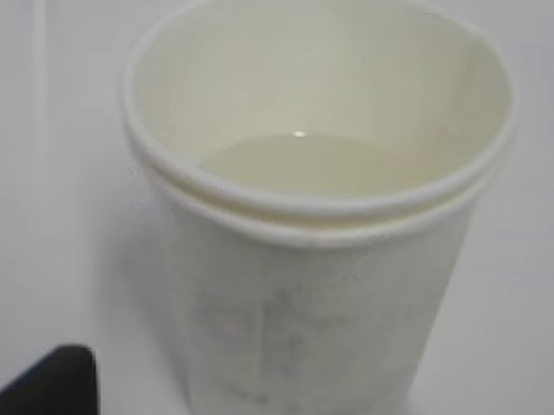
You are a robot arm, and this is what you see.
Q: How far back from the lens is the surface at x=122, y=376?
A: About 19.4 centimetres
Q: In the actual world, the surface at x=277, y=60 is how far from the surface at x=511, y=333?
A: About 9.6 centimetres
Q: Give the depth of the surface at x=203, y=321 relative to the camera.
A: About 14.8 centimetres
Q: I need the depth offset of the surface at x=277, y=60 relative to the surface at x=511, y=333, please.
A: About -3.9 centimetres
